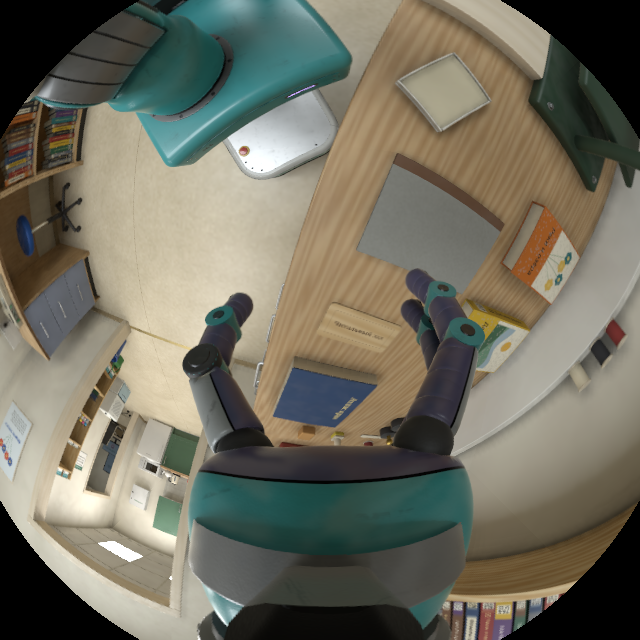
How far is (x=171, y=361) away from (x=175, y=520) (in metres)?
3.348

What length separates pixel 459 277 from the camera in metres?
0.328

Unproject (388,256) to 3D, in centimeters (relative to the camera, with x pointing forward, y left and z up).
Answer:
(31.4, -10.3, 9.6)

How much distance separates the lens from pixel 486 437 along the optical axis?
0.463 metres

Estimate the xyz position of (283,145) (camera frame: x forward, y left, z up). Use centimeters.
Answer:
(65.6, 14.0, 66.9)

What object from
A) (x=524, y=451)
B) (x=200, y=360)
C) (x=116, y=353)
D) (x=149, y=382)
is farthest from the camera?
(x=149, y=382)

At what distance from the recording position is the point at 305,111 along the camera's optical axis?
564 millimetres

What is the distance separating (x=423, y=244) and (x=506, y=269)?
8.01 inches

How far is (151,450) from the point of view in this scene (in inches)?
109.50

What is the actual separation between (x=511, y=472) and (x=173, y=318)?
2162 mm

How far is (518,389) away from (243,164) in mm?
1197

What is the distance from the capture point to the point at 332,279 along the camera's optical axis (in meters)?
0.351

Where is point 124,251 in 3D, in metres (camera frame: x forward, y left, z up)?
(1.147, 1.470, 0.515)

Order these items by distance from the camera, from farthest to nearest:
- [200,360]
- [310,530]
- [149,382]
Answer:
[149,382] > [200,360] > [310,530]

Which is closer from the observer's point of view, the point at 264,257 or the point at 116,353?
the point at 264,257

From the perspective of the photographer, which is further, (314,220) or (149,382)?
(149,382)

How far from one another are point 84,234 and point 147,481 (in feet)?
14.984

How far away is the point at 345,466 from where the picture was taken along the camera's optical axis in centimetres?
3.6

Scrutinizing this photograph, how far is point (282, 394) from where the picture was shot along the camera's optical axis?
0.512 m

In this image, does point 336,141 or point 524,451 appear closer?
point 336,141

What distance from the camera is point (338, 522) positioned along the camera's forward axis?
2.4 cm

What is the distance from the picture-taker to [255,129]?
1.985ft

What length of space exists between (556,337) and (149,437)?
16.952 ft
